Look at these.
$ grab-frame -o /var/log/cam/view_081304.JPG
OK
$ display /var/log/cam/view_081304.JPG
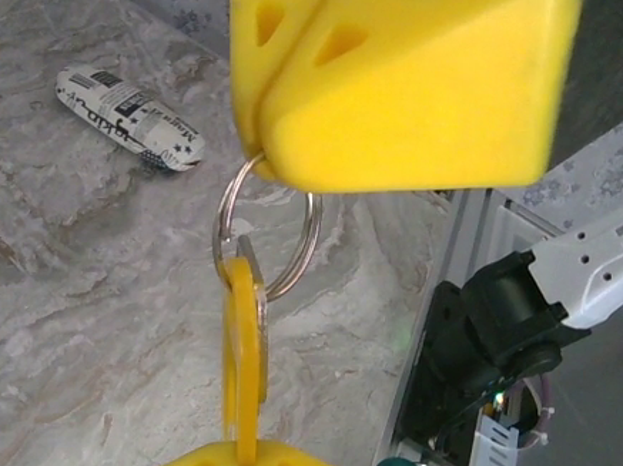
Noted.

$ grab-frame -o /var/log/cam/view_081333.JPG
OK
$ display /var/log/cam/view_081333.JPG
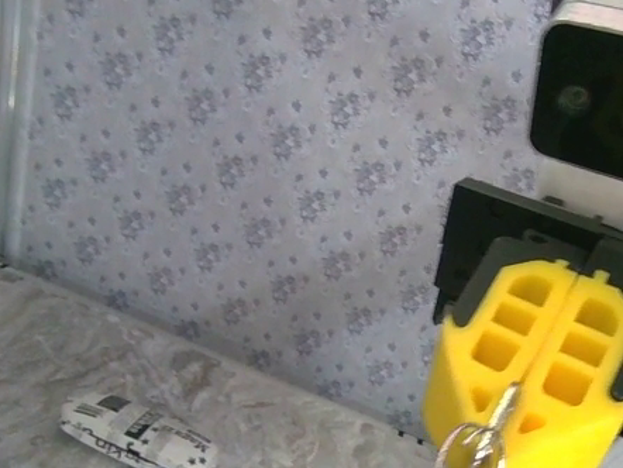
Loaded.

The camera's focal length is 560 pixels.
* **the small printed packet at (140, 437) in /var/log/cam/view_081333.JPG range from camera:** 0.539m
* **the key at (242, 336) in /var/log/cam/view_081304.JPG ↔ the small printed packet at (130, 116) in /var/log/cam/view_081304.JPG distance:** 0.492m
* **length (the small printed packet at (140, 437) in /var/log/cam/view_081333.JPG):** 0.161m
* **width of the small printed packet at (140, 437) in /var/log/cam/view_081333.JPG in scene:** 0.059m
